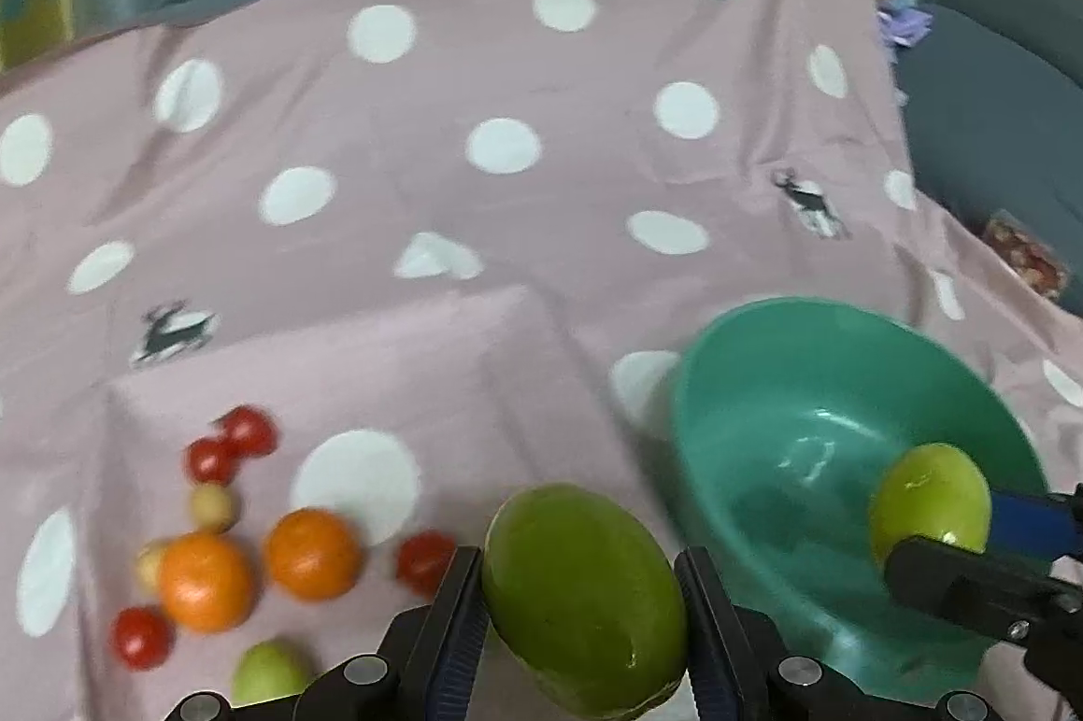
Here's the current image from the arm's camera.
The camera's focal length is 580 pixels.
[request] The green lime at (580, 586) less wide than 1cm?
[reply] no
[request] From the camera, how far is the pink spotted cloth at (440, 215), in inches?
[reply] 17.4in
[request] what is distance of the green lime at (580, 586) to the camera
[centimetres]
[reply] 9.1cm
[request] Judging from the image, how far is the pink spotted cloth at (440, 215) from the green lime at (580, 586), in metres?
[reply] 0.417m
